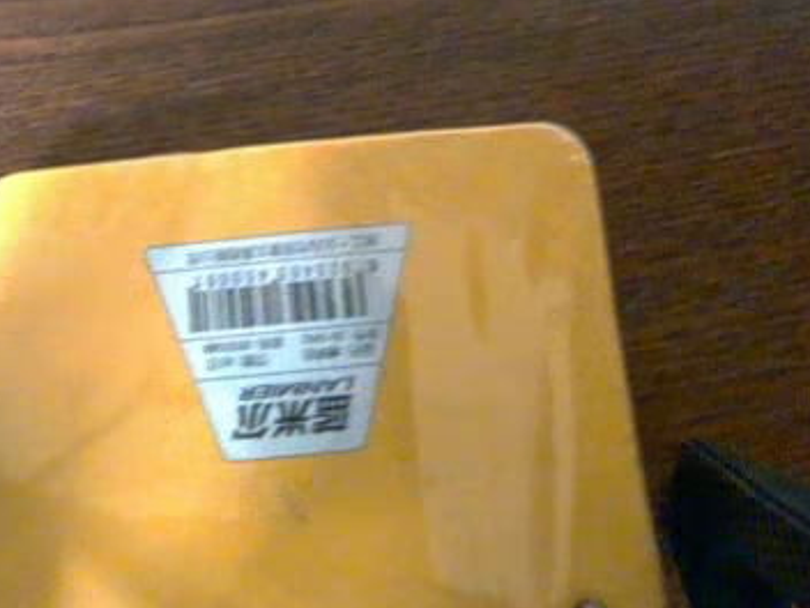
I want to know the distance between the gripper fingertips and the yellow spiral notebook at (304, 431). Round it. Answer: About 0.01m straight-line.
